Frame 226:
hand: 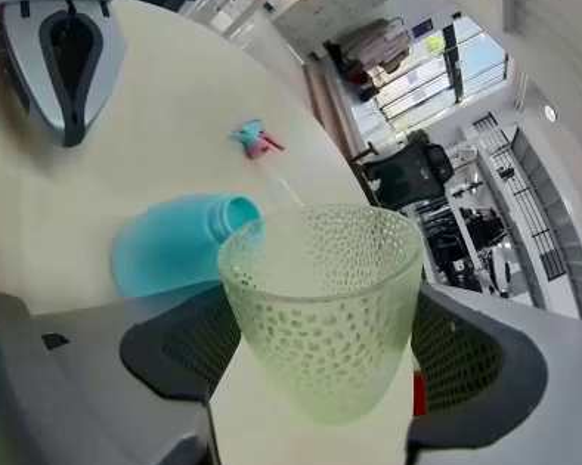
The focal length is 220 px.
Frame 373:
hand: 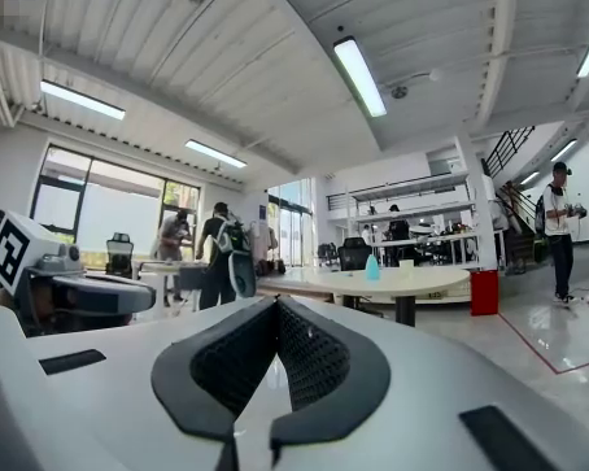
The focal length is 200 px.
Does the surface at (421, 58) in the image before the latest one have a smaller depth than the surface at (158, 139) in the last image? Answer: No
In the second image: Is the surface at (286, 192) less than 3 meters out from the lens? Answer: No
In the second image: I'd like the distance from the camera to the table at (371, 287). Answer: 0.88 meters
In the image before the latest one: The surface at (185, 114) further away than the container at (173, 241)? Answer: Yes
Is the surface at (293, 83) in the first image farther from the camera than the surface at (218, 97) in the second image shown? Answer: Yes
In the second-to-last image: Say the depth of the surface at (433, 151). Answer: 1.48 meters
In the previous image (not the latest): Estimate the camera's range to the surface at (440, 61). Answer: 3.55 meters
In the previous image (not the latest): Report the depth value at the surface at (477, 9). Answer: 1.39 meters
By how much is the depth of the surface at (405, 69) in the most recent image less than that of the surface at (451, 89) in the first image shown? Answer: 2.65 meters
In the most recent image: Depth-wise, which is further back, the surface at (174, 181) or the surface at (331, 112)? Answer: The surface at (174, 181)
